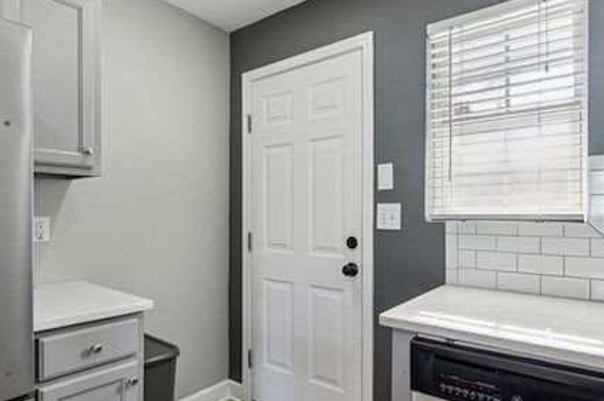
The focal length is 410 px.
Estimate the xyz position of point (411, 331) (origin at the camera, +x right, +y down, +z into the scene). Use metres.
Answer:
(0.34, 0.41, 1.24)

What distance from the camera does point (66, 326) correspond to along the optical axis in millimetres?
1399

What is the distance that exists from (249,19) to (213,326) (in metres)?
2.00

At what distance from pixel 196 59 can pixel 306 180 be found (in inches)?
42.5

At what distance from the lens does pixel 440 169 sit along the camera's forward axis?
5.72ft

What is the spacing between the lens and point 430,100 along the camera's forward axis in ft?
5.86

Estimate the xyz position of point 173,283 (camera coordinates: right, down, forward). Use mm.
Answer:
(-774, 506, 2504)

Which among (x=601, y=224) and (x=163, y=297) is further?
(x=163, y=297)

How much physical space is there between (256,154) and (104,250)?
1.04 metres

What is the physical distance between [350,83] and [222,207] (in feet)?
3.94

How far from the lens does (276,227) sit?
8.34 feet

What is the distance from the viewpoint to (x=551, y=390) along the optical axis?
98cm

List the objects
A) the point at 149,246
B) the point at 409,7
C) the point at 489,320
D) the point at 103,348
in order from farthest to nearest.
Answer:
1. the point at 149,246
2. the point at 409,7
3. the point at 103,348
4. the point at 489,320

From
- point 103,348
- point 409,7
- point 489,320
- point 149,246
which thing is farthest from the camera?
point 149,246

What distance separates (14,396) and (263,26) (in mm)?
2305

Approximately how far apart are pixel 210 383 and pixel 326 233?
130 cm

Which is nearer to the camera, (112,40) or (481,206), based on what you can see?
(481,206)

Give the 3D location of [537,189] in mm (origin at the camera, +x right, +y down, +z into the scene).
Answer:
(859, -39, 1475)

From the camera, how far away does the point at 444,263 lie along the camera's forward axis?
185 centimetres

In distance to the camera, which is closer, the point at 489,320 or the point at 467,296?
the point at 489,320

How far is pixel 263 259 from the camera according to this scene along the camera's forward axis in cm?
261

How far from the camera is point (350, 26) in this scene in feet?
7.36

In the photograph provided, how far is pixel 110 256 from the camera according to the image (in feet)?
7.28
